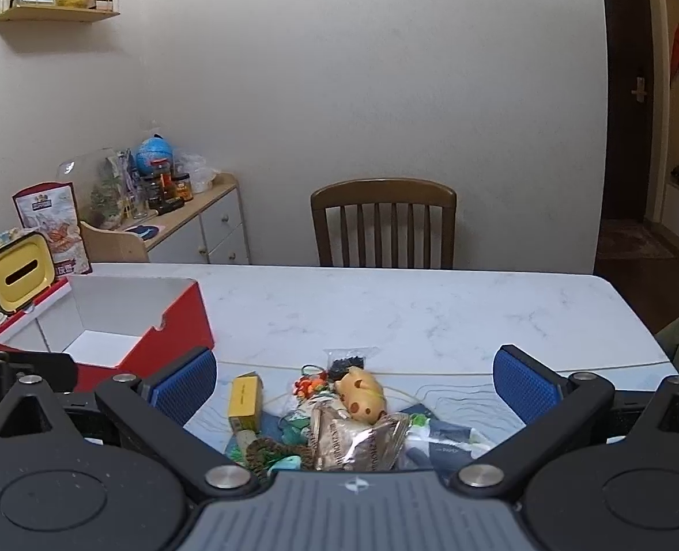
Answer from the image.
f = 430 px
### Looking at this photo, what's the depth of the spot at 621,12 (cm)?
206.6 cm.

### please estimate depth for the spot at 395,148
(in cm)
133.1 cm.

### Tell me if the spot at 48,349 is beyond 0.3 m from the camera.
Yes.

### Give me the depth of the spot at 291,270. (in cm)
83.4 cm.

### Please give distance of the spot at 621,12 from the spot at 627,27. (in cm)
11.0 cm.

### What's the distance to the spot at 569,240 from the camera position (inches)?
53.1 in.

